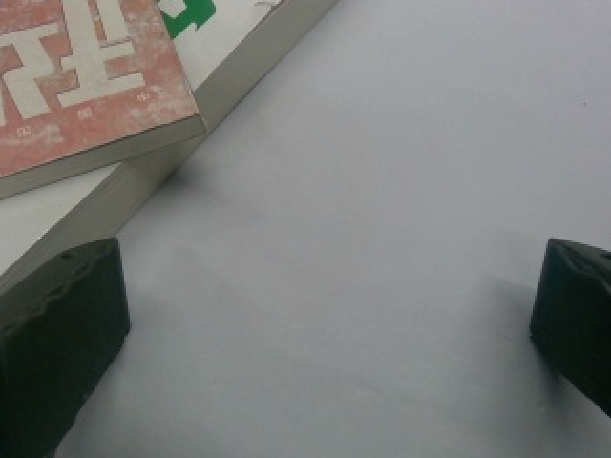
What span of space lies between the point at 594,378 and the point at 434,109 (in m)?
0.08

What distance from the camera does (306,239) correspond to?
0.347 feet

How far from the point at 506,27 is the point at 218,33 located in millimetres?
100

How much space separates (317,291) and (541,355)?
53 mm

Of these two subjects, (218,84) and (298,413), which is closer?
(298,413)

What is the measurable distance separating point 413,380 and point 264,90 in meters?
0.09

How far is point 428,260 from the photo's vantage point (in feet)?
0.34

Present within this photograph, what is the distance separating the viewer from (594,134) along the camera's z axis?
125 millimetres

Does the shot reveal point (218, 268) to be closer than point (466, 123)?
Yes

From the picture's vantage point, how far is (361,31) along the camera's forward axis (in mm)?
141

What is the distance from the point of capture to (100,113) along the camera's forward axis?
0.09m

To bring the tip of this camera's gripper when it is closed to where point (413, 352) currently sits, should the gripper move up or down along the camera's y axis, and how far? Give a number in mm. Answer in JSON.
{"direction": "down", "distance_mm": 22}

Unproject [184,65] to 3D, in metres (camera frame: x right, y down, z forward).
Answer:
(-0.032, -0.042, 0.107)

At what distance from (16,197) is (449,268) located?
101 millimetres

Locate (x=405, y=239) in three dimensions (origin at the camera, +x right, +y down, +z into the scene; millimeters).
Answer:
(26, 3, 107)

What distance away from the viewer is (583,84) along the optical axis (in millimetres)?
133

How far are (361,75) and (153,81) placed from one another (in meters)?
0.07

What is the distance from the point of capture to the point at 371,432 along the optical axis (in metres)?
0.09

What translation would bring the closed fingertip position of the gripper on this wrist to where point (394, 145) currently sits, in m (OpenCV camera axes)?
(0.020, -0.030, 0.007)

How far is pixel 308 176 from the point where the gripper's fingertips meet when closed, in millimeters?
21

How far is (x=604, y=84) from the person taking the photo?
0.439ft

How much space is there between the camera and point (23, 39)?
0.10m

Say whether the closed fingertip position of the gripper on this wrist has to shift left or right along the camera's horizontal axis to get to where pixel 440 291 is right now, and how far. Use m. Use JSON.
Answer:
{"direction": "right", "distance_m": 0.027}

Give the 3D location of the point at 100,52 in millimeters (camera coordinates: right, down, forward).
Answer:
(-50, -43, 99)
